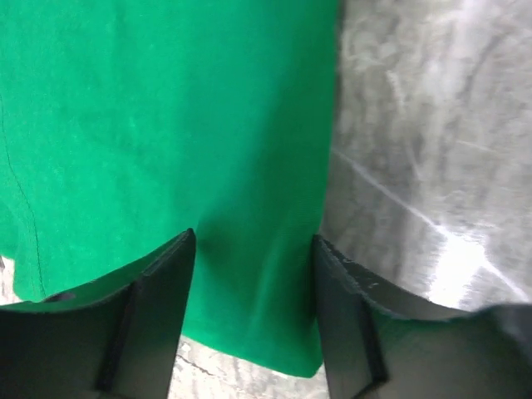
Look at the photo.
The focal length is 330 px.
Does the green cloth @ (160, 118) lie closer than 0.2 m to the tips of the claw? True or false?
True

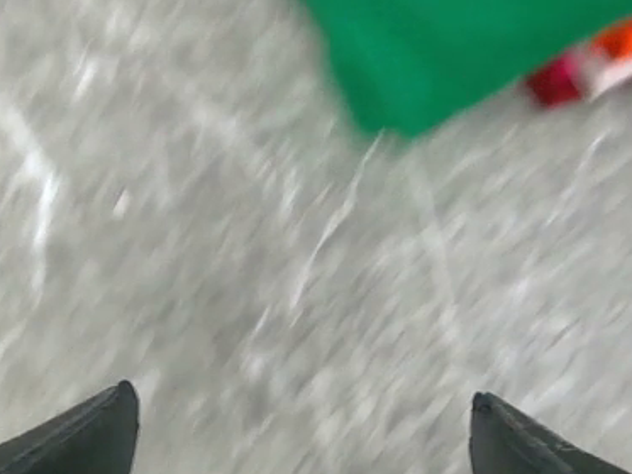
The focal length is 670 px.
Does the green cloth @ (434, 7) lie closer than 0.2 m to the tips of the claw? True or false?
False

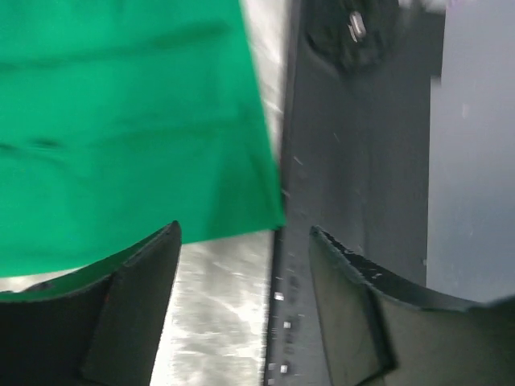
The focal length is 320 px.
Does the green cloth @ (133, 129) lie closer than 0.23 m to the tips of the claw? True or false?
True

